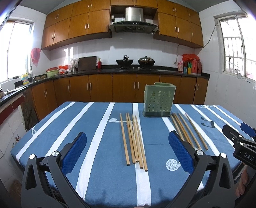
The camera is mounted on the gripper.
Which lies at the greater depth: the holder at column 158, row 100 or the surface at column 111, row 21?
The surface at column 111, row 21

What's the range from the camera to the surface at column 115, row 61? Roughly is fine.
Approximately 1.9 m

Can you tell how far the surface at column 100, row 28 is from the camera? Roughly is fine.
Approximately 1.3 m

How long would a straight line from the surface at column 100, row 28 to the holder at column 158, row 100 be? Roughly is fine.
Approximately 1.7 m

Out of the surface at column 210, row 103 and the surface at column 163, row 62, which one is the farther away?
The surface at column 163, row 62

Give me the depth of the surface at column 127, row 51. Roughly is fine.
Approximately 1.8 m

Please give distance of the surface at column 210, row 103 from the surface at column 64, row 40. Roughly is fine.
Approximately 3.2 m

Now find how far the surface at column 163, row 62 is from the surface at column 111, row 21. Roughly is fine.
Approximately 1.4 m

